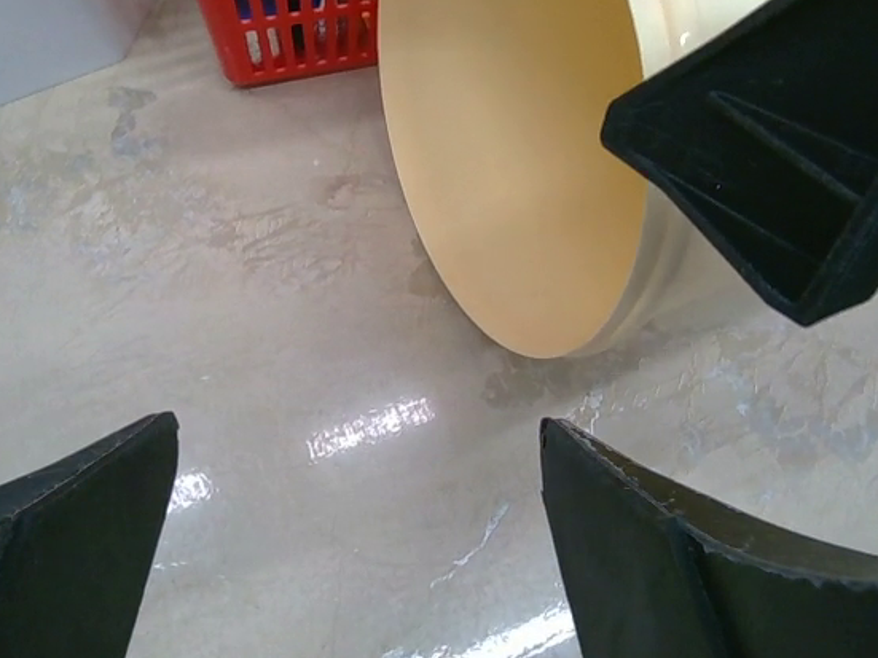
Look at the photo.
If the jaws kept going straight ahead, would they pass within 2.6 cm of the red basket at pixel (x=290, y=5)? (yes/no)
No.
Please check if the fingers are aligned to the large container at pixel (x=485, y=96) within 5 cm. (yes/no)
No.
How far does the arm still need to advance before the fingertips are even with the large container at pixel (x=485, y=96)? (in cm) Reply in plain English.
24.6 cm or so.
